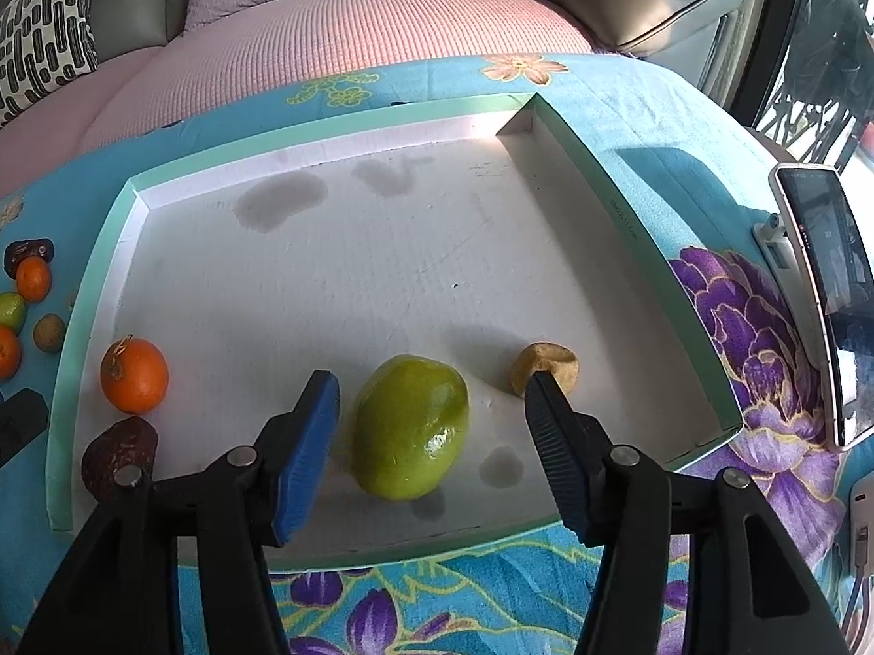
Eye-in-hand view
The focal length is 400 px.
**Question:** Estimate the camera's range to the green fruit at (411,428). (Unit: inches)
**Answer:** 4.5 inches

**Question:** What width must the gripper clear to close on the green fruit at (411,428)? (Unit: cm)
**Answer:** 3.7 centimetres

